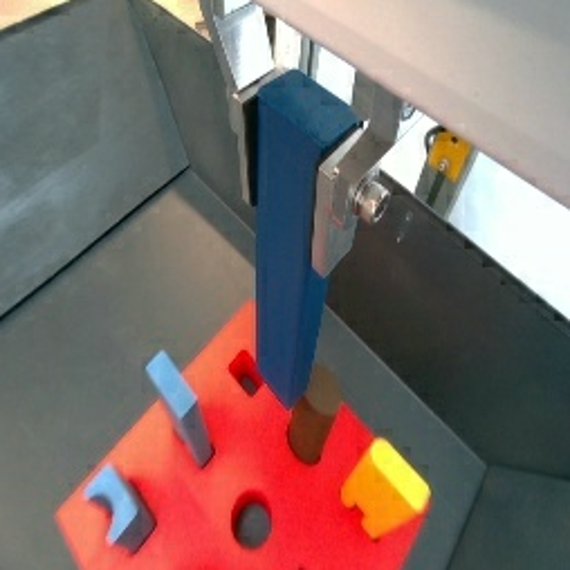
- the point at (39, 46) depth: 43.3 centimeters
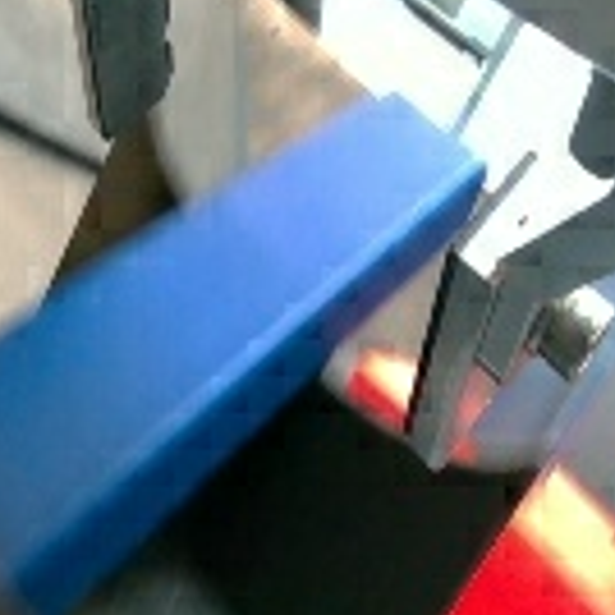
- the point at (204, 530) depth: 16.8 centimeters
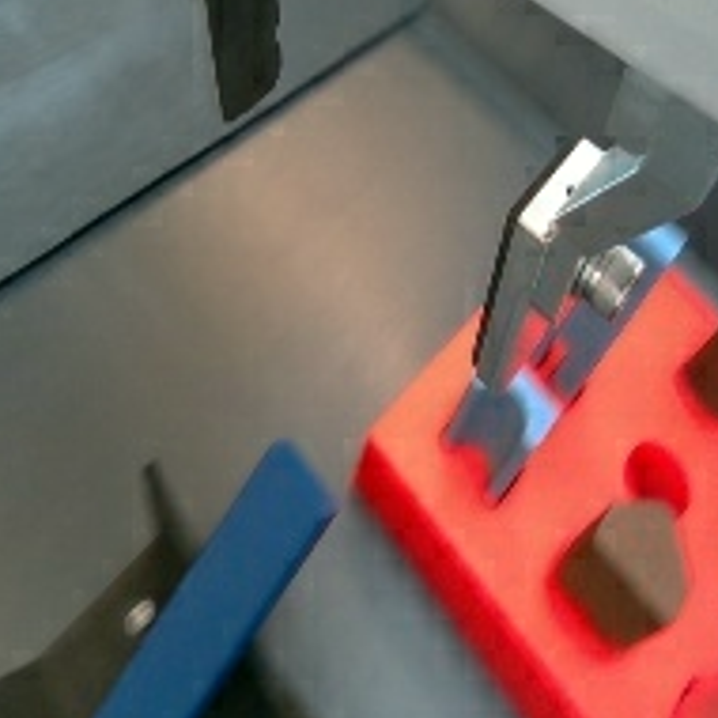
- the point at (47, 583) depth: 30.7 centimeters
